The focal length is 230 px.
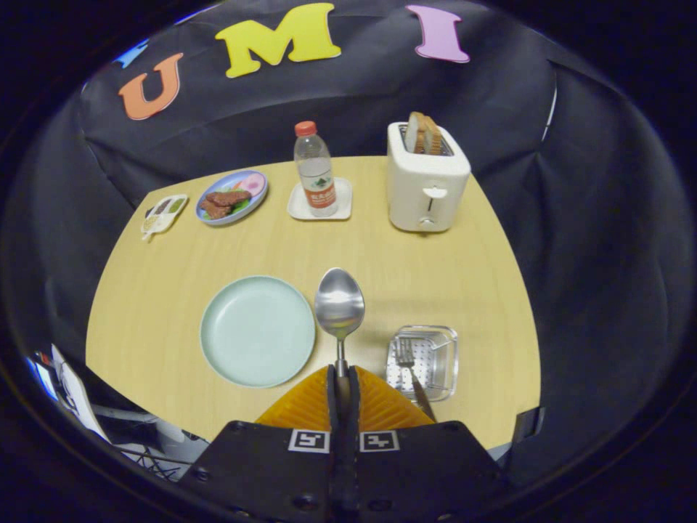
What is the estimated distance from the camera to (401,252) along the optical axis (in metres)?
0.418

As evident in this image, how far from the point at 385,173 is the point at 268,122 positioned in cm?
40.0

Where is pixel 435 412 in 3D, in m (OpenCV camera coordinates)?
(0.127, 0.250, 0.249)

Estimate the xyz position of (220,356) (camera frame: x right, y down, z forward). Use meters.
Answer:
(-0.210, 0.176, 0.309)

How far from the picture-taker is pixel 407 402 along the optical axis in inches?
3.55

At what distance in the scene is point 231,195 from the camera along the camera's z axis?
0.506 meters

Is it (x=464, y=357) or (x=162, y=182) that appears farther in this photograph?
(x=162, y=182)

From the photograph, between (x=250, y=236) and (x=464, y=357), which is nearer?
(x=464, y=357)

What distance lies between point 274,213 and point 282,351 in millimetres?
340

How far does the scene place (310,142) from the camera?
1.031 feet

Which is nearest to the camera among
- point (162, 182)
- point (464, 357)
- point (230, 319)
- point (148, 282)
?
point (464, 357)

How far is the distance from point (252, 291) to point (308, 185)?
234mm

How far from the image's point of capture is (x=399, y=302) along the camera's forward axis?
36.2cm

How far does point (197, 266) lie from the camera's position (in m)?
0.427

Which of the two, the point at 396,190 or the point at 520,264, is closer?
the point at 396,190

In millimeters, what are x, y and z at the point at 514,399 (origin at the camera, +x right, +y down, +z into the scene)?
(271, 255, 235)

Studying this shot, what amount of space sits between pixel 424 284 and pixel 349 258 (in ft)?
0.460

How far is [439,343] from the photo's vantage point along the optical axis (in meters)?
0.314

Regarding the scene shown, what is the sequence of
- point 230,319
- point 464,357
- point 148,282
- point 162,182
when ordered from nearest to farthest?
point 464,357, point 230,319, point 148,282, point 162,182

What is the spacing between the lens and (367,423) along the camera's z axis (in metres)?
0.074

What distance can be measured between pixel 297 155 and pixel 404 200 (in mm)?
194

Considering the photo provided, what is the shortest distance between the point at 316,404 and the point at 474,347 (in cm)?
31.2

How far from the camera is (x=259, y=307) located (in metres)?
0.362
